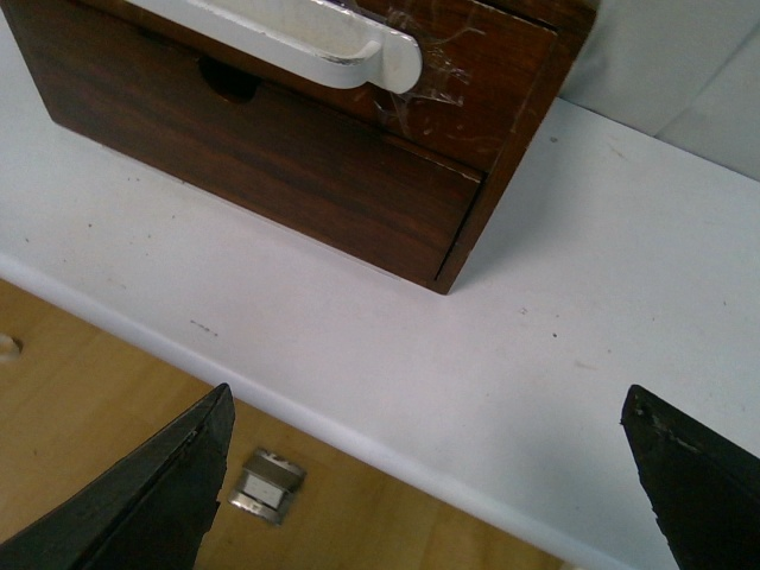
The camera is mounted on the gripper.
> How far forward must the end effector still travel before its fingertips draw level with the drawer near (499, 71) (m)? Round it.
0.16 meters
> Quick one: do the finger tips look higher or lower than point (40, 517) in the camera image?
higher
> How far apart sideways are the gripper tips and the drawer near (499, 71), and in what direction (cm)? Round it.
right: 5 centimeters
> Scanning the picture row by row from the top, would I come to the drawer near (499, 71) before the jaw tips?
yes
